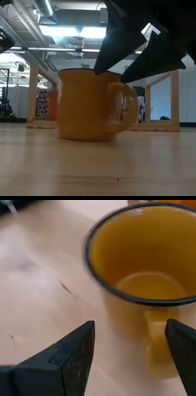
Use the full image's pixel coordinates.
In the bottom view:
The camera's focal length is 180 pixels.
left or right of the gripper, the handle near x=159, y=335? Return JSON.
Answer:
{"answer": "right"}
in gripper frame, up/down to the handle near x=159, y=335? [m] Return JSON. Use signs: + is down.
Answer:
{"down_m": 0.005}
